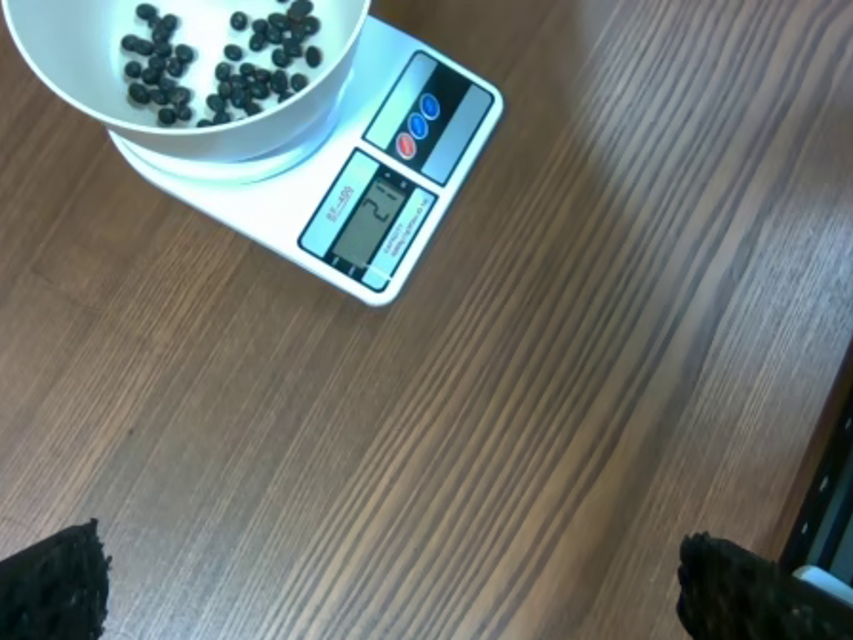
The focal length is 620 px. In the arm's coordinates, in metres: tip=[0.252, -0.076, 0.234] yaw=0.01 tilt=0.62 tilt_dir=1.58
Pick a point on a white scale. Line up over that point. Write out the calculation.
White scale: pixel (339, 200)
Where the gripper would land: (401, 481)
Offset right in the image ~ -0.036 m
Offset up in the image ~ 0.153 m
Image right, in the arm's axes = (cos(yaw), sin(yaw)) = (cos(0.01), sin(0.01)) = (1.000, 0.010)
Image up, in the arm's axes = (-sin(yaw), cos(yaw)) = (-0.010, 1.000)
Move = offset right * image right + offset up * image up = -0.036 * (1.000, 0.010) + 0.153 * (-0.010, 1.000) = (-0.038, 0.153) m
New position = tip + move = (0.252, -0.076) + (-0.038, 0.153) = (0.214, 0.077) m
Distance to move = sqrt((-0.038)**2 + 0.153**2) = 0.158 m
Lined up already (within 0.02 m)? 0.158 >= 0.02, so no
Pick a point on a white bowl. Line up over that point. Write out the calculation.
White bowl: pixel (69, 31)
Where the gripper would land: (401, 481)
Offset right in the image ~ -0.167 m
Offset up in the image ~ 0.218 m
Image right, in the arm's axes = (cos(yaw), sin(yaw)) = (cos(0.01), sin(0.01)) = (1.000, 0.010)
Image up, in the arm's axes = (-sin(yaw), cos(yaw)) = (-0.010, 1.000)
Move = offset right * image right + offset up * image up = -0.167 * (1.000, 0.010) + 0.218 * (-0.010, 1.000) = (-0.169, 0.216) m
New position = tip + move = (0.252, -0.076) + (-0.169, 0.216) = (0.083, 0.140) m
Distance to move = sqrt((-0.169)**2 + 0.216**2) = 0.274 m
Lined up already (within 0.02 m)? 0.274 >= 0.02, so no
